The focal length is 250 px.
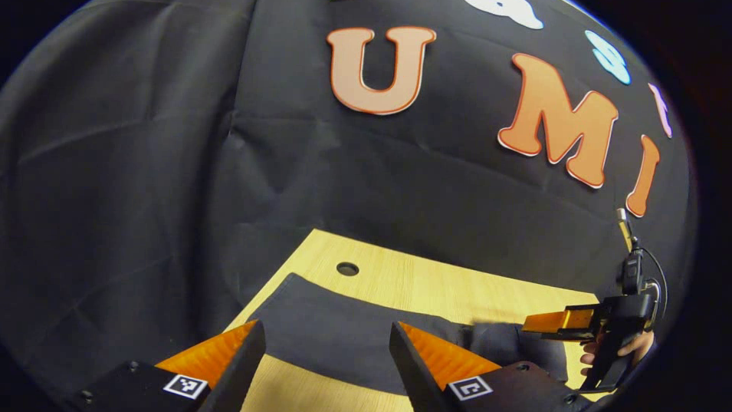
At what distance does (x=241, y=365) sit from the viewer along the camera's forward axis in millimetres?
82

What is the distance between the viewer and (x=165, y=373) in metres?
0.048

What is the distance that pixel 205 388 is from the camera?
0.049 meters

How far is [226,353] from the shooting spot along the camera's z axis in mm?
83

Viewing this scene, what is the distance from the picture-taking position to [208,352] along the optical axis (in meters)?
0.079

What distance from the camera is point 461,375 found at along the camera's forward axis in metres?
0.076
